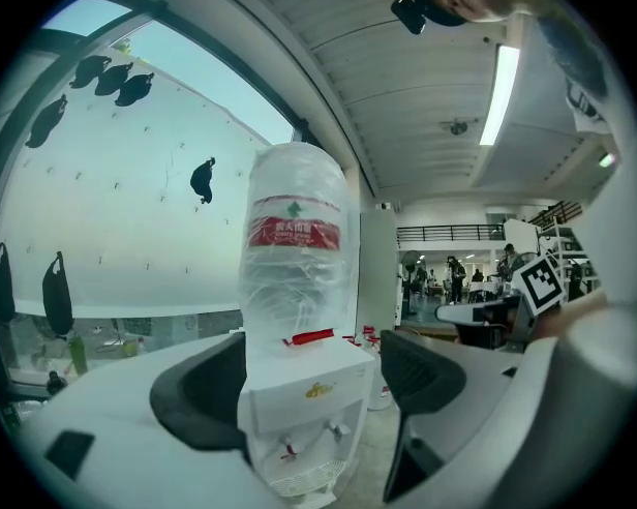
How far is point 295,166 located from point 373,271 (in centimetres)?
168.8

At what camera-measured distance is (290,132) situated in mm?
1330

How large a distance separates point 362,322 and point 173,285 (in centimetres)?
182.7

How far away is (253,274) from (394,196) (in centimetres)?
331.2

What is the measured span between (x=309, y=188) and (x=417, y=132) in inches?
93.67

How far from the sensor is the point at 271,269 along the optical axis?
0.267 meters

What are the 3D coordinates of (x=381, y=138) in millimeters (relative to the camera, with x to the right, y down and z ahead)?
(876, -1624, 1803)

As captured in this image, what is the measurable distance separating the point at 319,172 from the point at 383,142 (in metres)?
2.311

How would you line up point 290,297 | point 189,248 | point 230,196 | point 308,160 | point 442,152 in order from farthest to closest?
1. point 442,152
2. point 230,196
3. point 189,248
4. point 308,160
5. point 290,297

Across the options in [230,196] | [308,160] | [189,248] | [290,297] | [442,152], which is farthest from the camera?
[442,152]

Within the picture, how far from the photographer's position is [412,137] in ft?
5.464

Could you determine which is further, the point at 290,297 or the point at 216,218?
the point at 216,218

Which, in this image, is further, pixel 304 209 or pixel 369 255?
pixel 369 255

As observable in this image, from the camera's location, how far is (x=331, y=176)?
34.1 cm

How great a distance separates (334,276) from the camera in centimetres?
30.7

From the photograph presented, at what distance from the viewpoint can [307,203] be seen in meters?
0.295

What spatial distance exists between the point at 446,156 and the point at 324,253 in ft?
9.662

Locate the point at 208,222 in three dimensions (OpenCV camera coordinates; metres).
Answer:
(-0.590, -0.170, 0.728)

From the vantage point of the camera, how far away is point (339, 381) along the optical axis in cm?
25.0

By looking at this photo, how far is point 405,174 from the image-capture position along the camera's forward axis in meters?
2.468

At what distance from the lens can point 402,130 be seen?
1.604m

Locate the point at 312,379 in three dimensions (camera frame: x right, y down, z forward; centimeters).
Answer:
(-0.9, 21.5, 22.7)

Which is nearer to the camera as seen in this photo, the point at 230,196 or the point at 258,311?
the point at 258,311
